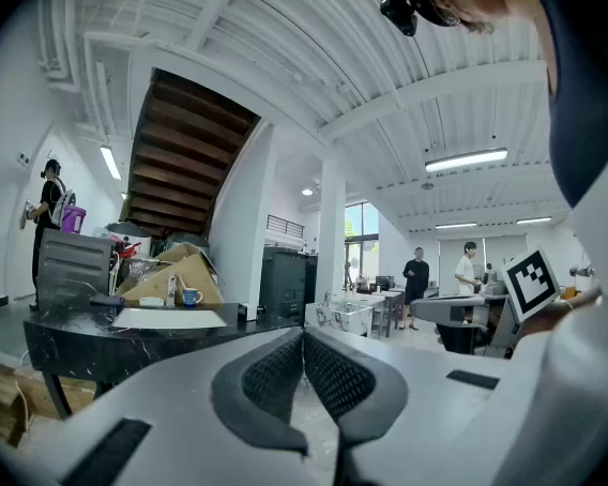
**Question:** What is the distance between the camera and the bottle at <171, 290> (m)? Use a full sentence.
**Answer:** From the viewpoint of this photo, the bottle at <171, 290> is 0.666 m away.

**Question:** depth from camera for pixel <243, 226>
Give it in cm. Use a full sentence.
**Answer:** Looking through the camera, pixel <243, 226> is about 155.5 cm away.

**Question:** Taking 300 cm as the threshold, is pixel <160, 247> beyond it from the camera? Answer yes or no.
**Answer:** no

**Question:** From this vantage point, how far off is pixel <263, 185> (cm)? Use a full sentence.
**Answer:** Pixel <263, 185> lies at roughly 143.2 cm from the camera.

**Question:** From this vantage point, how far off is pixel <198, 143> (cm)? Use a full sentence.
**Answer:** The camera is separated from pixel <198, 143> by 154.5 cm.

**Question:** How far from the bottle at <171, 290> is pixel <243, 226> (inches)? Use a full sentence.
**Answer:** The distance from pixel <243, 226> to the bottle at <171, 290> is 38.6 in.

